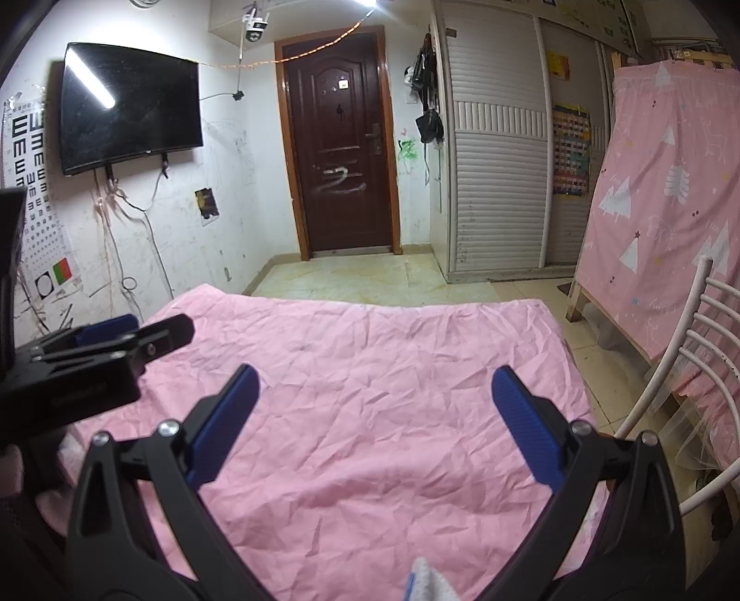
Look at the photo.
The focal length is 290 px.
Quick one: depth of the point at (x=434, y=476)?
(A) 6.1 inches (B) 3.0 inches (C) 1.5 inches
A
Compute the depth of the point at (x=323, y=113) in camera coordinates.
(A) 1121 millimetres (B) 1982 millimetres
B
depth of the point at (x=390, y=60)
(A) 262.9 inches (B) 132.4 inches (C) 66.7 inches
C
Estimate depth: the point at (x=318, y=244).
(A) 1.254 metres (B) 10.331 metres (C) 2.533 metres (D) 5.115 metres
C
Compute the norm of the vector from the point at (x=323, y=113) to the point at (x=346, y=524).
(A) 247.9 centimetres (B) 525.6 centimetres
A
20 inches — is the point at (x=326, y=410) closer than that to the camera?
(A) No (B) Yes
B
